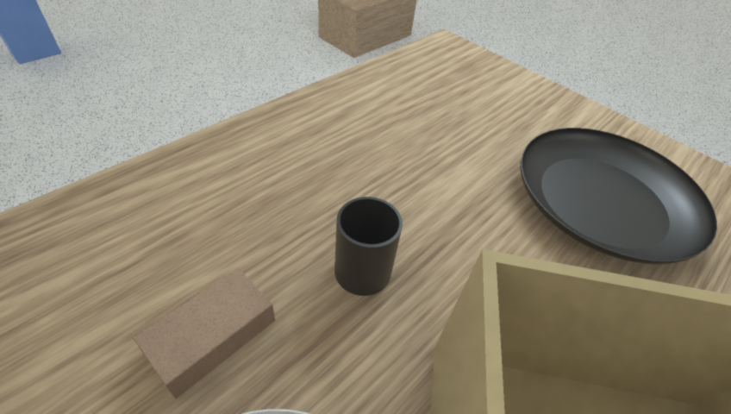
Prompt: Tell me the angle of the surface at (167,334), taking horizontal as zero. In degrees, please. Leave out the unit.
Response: 0

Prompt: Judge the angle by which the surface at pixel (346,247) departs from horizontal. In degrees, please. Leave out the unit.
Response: 90

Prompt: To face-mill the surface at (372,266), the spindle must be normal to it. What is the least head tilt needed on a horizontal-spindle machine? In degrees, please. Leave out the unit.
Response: 0

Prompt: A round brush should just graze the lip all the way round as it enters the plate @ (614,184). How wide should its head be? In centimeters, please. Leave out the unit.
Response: 22.7

